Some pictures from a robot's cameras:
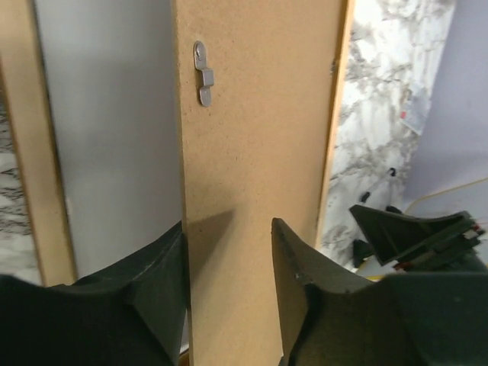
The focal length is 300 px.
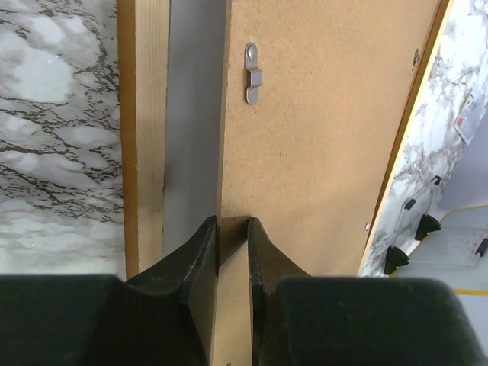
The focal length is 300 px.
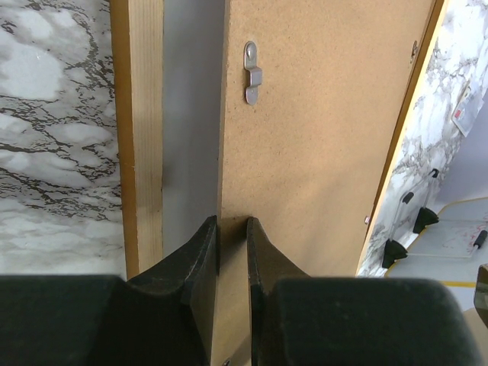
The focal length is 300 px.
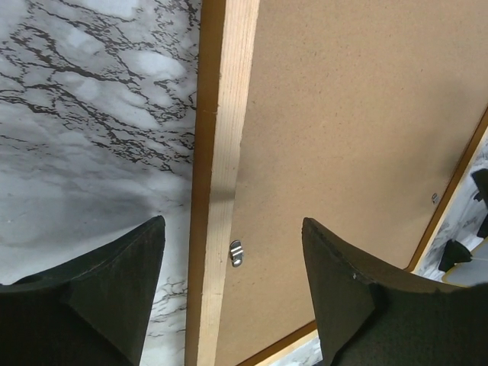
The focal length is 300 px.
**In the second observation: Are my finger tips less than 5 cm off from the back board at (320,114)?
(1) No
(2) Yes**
(1)

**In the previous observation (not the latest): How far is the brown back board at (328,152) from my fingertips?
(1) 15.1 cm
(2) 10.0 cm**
(2)

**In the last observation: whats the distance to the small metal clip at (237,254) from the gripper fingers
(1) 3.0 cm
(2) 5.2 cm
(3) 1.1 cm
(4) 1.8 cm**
(2)

